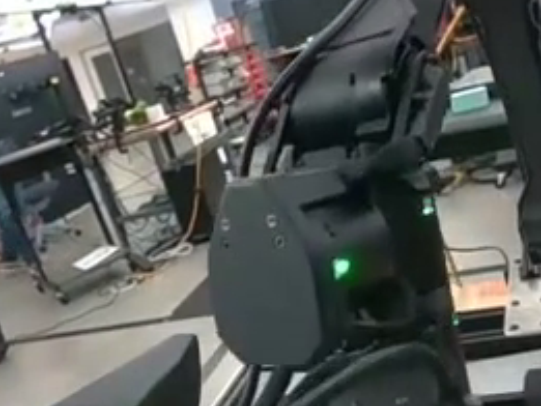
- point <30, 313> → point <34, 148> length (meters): 1.01
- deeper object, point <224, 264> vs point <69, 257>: point <69, 257>
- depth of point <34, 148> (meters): 4.11
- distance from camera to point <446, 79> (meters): 0.31
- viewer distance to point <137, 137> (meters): 4.81
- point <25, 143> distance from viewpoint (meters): 4.08
